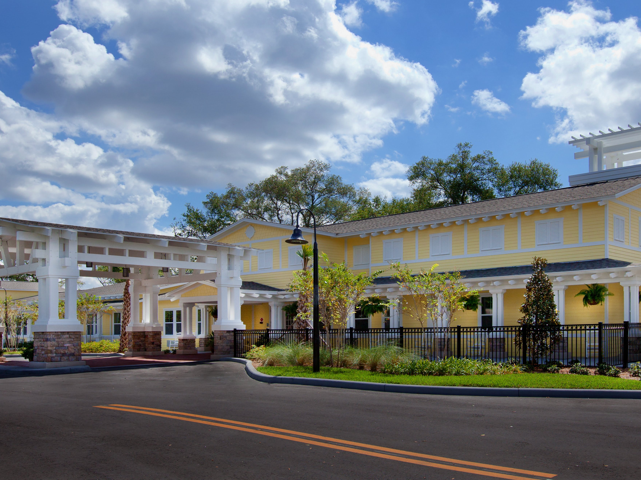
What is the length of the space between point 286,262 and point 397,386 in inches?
768

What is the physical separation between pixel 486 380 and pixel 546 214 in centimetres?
1344

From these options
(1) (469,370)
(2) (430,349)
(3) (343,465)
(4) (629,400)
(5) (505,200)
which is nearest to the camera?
(3) (343,465)

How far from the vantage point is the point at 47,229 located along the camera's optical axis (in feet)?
70.2

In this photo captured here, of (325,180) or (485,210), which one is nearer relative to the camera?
(485,210)

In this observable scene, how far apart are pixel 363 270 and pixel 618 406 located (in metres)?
21.7

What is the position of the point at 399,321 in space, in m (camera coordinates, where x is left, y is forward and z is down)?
(-3.68, 29.48, 3.81)

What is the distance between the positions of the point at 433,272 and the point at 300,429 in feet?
54.4

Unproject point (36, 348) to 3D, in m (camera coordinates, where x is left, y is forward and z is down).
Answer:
(9.44, 21.90, 3.61)

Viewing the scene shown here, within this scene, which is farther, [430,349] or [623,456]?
[430,349]

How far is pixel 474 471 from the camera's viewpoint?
6356mm

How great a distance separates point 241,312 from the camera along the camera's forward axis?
3686 cm

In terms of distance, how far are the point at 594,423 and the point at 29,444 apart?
7.69 m

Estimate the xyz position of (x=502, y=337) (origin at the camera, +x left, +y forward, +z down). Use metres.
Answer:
(-5.93, 20.26, 3.18)

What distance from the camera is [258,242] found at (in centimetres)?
3480

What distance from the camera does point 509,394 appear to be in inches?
504

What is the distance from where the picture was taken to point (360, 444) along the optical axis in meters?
7.78

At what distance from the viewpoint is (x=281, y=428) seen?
9016mm

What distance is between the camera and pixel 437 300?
22.7 m

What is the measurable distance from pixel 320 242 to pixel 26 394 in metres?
19.2

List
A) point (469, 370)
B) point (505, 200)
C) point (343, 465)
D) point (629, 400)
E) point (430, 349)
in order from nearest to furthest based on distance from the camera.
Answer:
point (343, 465)
point (629, 400)
point (469, 370)
point (430, 349)
point (505, 200)

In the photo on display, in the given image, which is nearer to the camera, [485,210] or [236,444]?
[236,444]

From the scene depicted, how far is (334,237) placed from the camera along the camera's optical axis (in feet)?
108
